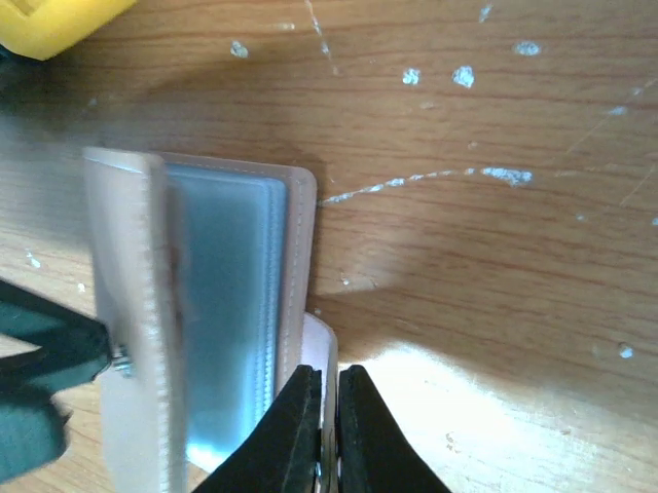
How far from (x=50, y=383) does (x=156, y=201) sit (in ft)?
0.192

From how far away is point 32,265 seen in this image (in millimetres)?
182

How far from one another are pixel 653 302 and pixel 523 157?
0.135ft

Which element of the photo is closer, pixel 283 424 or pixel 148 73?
pixel 283 424

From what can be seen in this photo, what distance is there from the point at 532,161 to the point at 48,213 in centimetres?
18.3

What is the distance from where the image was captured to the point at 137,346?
0.113 metres

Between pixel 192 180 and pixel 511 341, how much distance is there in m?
0.100

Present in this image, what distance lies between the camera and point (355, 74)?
10.3 cm

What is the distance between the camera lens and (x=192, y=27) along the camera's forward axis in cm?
12.2

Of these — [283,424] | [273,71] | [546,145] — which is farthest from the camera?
[273,71]

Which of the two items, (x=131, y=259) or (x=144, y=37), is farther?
(x=144, y=37)

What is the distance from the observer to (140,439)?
0.127 m

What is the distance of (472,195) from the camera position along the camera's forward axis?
3.80 inches

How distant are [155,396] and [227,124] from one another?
0.267ft

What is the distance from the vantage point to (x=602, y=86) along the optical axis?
8.2 centimetres

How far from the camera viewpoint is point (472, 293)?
10.1cm

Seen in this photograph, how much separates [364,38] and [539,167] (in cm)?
5.3

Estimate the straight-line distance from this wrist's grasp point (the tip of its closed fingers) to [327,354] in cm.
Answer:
2.1

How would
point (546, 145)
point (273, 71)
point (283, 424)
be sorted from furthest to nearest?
point (273, 71)
point (546, 145)
point (283, 424)

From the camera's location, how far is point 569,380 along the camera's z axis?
0.312ft

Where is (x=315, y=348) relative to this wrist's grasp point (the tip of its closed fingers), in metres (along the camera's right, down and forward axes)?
(-0.006, -0.001, 0.027)

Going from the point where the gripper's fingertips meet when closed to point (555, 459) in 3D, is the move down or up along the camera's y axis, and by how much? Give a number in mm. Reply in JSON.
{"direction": "down", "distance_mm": 21}

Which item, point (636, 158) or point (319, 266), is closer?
point (636, 158)

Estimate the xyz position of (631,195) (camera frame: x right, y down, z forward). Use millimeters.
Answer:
(63, -10, 83)

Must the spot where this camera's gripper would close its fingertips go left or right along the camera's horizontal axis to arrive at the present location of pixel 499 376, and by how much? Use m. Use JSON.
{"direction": "right", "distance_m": 0.042}

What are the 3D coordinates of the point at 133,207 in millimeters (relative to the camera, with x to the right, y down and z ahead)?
(-49, -9, 99)

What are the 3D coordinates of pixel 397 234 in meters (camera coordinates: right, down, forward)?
(0.018, -0.003, 0.106)
